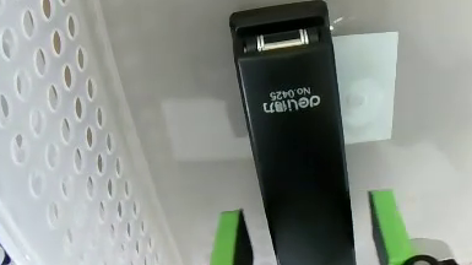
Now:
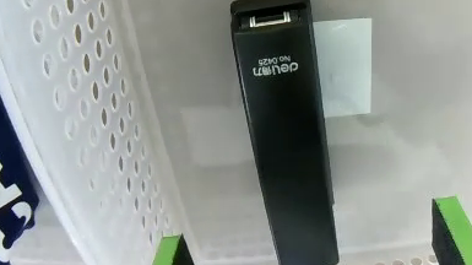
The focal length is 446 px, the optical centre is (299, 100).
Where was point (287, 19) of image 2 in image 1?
[304, 39]
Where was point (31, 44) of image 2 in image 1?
out of view
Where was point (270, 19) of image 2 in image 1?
[282, 38]
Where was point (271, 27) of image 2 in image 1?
[285, 51]
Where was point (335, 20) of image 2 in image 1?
[354, 34]
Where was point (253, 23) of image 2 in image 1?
[261, 45]
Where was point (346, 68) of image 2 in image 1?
[365, 89]
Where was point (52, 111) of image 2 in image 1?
[10, 165]
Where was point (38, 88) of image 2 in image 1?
out of view
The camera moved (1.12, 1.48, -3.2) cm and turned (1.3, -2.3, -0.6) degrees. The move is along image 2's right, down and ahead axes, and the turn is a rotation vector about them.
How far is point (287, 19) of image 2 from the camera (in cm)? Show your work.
Match in image 1: (304, 39)
Lens distortion: small
Without the rotation = (304, 39) rotated by (-1.3, 2.3, 0.6) degrees = (322, 49)
Disparity in x = 322 - 287 = 35 px
Pixels from centre = 322 - 299 = 23 px
Depth = (focal length * move right - pixels from centre * move ahead) / disparity = (446 * 1.12 - 23 * (-3.2)) / 35 = (499.52 - (-73.6)) / 35 = 573.12 / 35 = 16.4 cm
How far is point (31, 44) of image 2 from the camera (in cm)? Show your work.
Match in image 1: out of view, so can't triangulate
Estimated depth ≈ 12.0 cm
